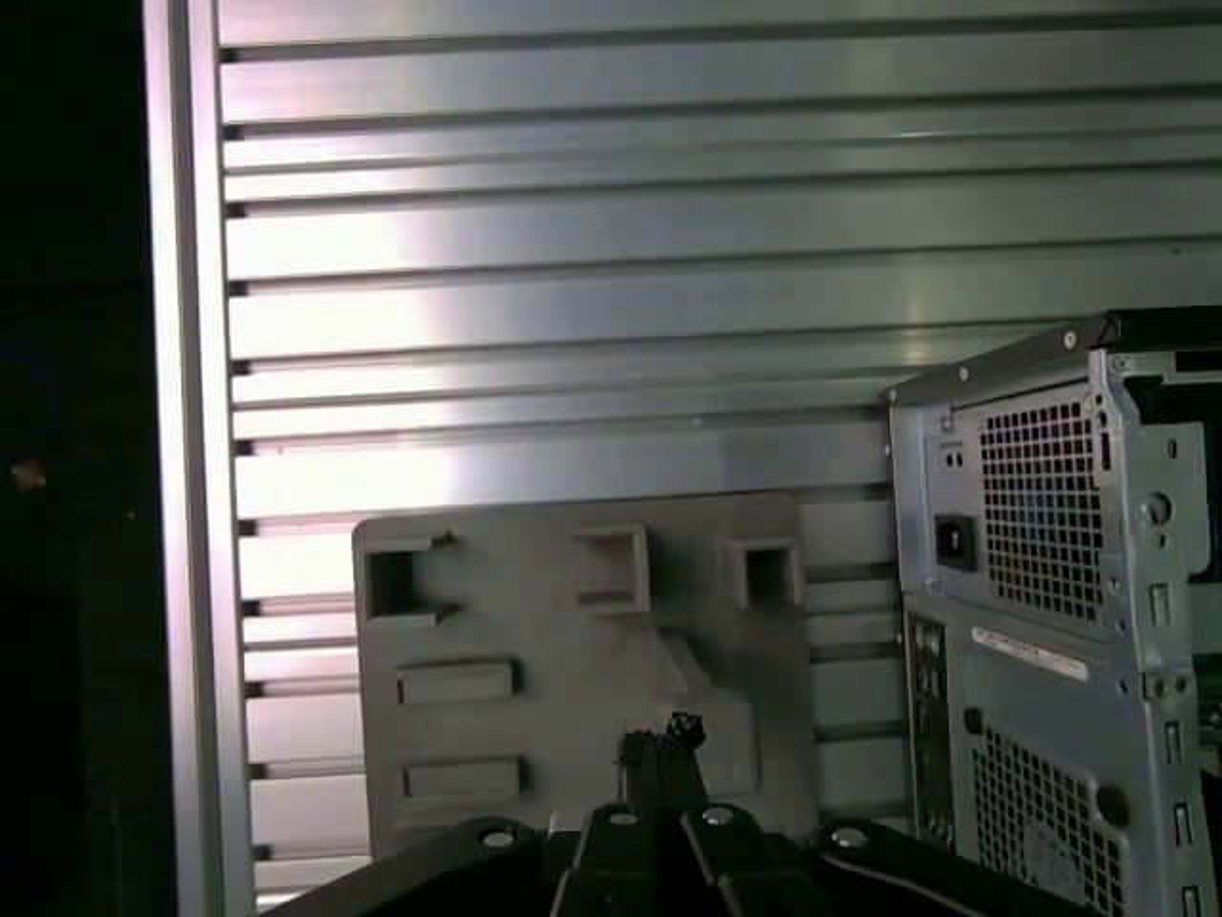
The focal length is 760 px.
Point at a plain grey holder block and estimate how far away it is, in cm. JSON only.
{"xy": [499, 707], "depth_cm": 36.3}
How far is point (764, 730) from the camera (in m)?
0.366
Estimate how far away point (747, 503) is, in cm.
37.0
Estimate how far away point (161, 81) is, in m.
0.375
